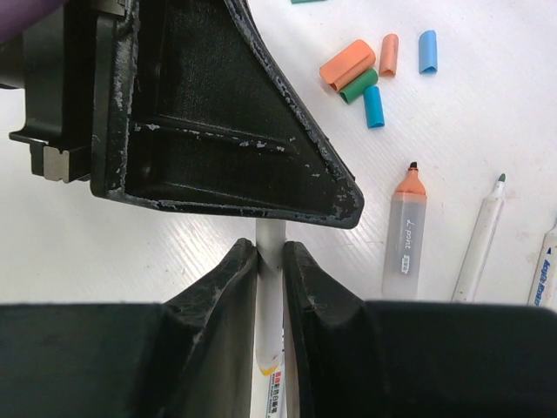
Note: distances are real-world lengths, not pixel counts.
Q1. how far the spot at pixel (x=216, y=391) from the spot at pixel (x=67, y=154)
A1. 70 millimetres

Q2. how far the spot at pixel (x=274, y=34) from the spot at pixel (x=30, y=88)
A2. 235 millimetres

Q3. how far the spot at pixel (x=206, y=58) from the spot at pixel (x=19, y=37)
A3. 49 millimetres

Q4. For this image, determine the depth of the spot at pixel (x=19, y=37).
A4. 91 millimetres

Q5. Say the depth of the spot at pixel (x=216, y=391).
A5. 60 millimetres

Q6. Which would the camera see as farther away: the spot at pixel (x=15, y=253) or the spot at pixel (x=30, y=88)?
A6. the spot at pixel (x=15, y=253)

